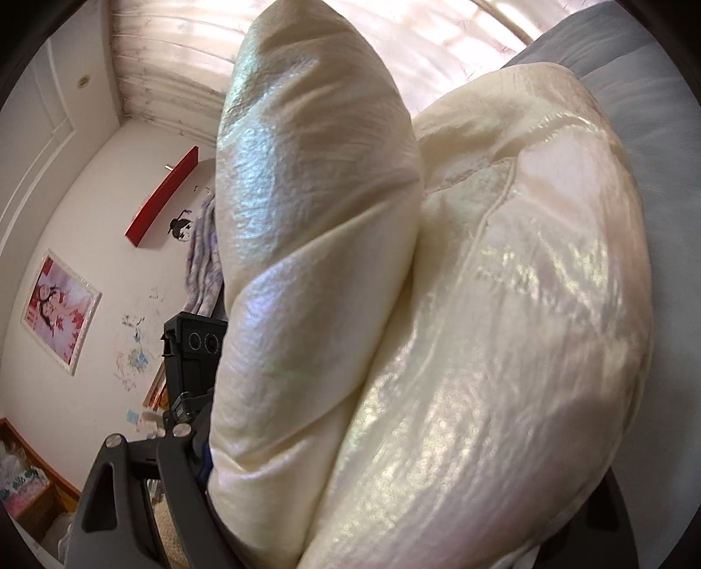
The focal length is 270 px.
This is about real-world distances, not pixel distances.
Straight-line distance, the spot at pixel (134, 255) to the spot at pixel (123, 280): 170 mm.
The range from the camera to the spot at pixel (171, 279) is 1306 mm.
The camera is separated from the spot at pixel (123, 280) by 1153 mm.
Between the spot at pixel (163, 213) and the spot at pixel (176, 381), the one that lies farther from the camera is the spot at pixel (163, 213).
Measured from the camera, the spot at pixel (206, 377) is 169 mm away.
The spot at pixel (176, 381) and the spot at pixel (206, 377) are 24 mm apart.
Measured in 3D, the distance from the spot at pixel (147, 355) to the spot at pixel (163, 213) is 877 mm.
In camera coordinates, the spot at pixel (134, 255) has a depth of 1209 mm.
